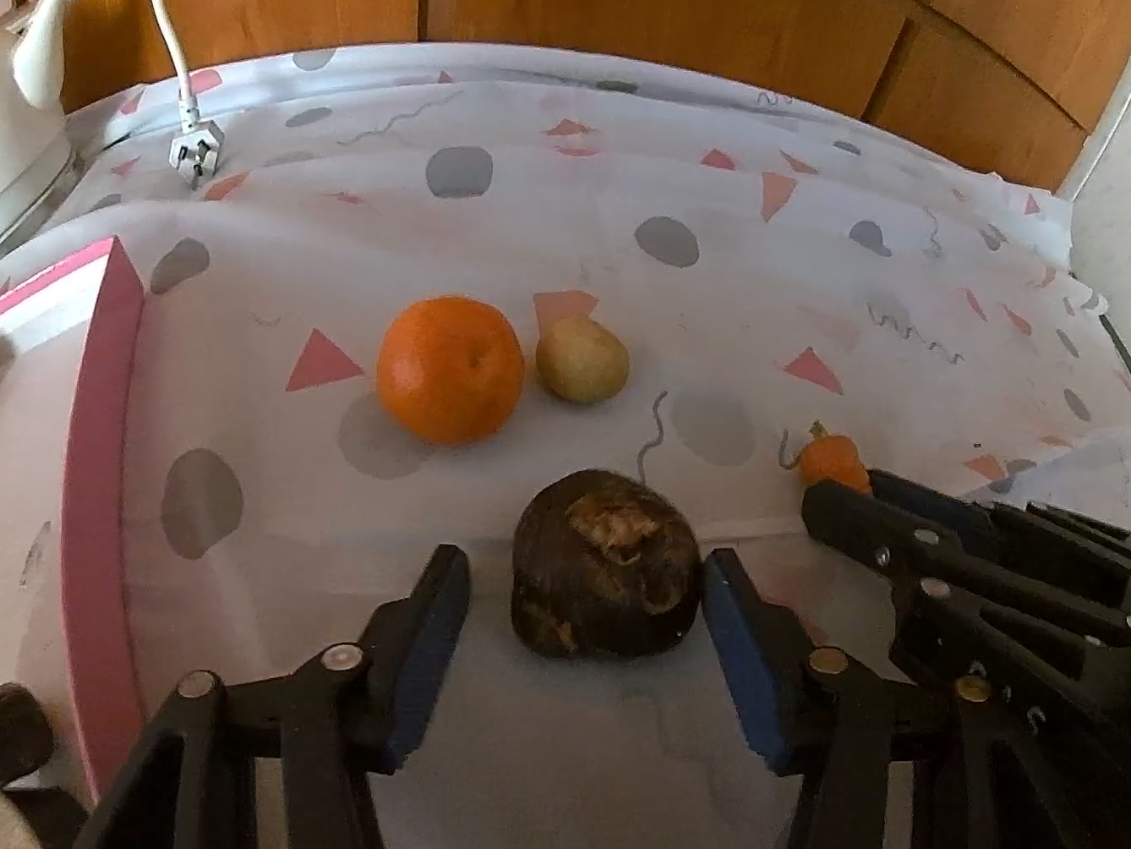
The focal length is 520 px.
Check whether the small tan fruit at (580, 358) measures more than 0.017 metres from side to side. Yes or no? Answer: yes
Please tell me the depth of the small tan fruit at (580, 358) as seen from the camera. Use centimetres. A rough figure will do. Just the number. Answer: 15
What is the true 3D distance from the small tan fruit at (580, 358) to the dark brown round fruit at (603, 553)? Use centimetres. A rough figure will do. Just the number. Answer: 6
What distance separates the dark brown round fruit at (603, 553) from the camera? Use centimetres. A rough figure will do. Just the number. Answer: 11
